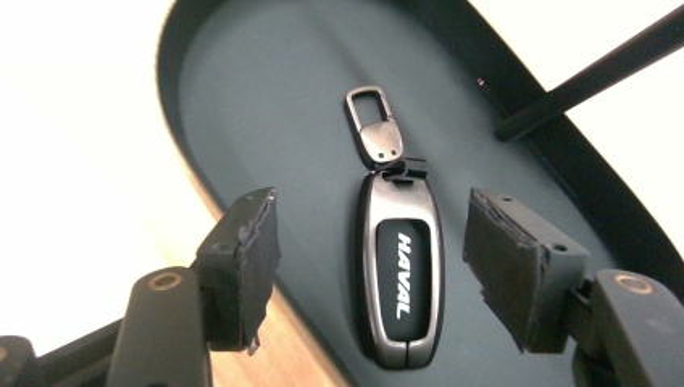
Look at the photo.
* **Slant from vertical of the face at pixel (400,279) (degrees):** 85
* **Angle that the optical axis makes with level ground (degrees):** 76
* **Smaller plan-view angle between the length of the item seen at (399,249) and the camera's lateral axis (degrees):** 90
